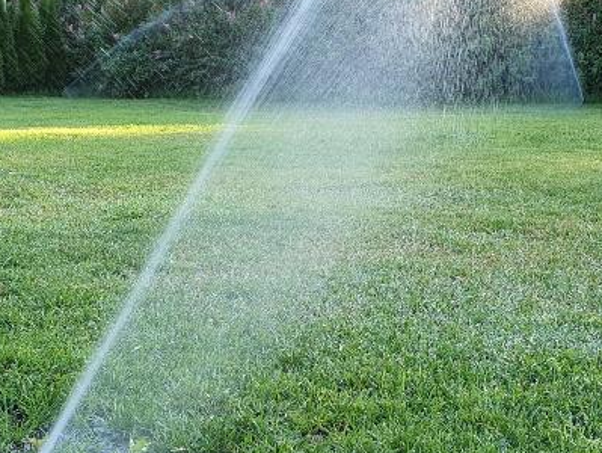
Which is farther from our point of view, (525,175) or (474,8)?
(474,8)

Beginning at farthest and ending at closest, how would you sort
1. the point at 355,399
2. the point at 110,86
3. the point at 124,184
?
1. the point at 110,86
2. the point at 124,184
3. the point at 355,399

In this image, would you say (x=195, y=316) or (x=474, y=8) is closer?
(x=195, y=316)

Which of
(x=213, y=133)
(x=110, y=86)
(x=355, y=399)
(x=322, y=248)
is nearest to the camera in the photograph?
(x=355, y=399)

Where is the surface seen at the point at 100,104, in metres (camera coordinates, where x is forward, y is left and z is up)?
(12.39, 2.72, 1.63)

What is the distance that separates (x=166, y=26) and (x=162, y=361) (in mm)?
12027

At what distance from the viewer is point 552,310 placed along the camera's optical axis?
2.75 metres

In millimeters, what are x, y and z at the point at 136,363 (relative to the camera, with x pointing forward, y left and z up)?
(2265, 415, -344)

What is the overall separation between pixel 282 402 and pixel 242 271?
1.23m

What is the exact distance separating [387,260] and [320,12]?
28.3ft

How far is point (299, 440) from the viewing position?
1818 mm

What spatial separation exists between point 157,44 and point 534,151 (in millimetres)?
8369

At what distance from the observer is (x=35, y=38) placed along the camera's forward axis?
1487cm

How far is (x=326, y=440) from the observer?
5.95 ft

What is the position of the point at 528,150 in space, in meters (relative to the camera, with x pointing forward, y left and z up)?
(6.69, -1.61, 0.53)

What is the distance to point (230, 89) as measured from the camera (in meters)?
13.4

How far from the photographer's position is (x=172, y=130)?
821 centimetres

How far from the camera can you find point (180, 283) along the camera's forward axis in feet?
10.0

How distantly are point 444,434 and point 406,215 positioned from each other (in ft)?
8.10

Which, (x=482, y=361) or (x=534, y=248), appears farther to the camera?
(x=534, y=248)

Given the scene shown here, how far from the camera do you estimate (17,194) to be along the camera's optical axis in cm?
471

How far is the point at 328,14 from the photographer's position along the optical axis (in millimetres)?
11115

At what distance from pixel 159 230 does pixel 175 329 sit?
4.57ft
